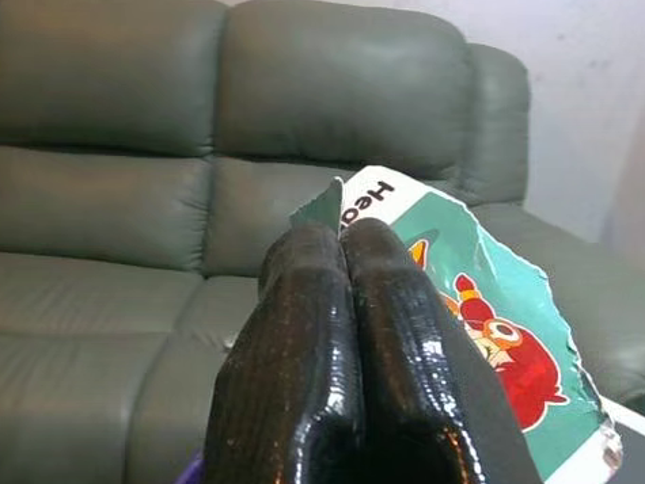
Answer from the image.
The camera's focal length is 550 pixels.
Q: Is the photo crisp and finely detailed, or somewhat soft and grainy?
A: It is somewhat soft and grainy.
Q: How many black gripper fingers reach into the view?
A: Two fingers
Q: What's the depth of the teal wrapper located at (489, 324) in this frame?
A: 12.7cm
Q: Is pixel (145, 435) farther from the camera than pixel (557, 387), or is it the other way around?
A: Pixel (145, 435)
Q: Give me the direct distance from the teal wrapper located at (489, 324) to pixel (518, 382).
A: 1.4cm
Q: State how much farther from the camera pixel (103, 284) is than pixel (518, 382).
A: 88.0cm
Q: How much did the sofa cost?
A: The photo can't show what the sofa cost, so I can't tell.
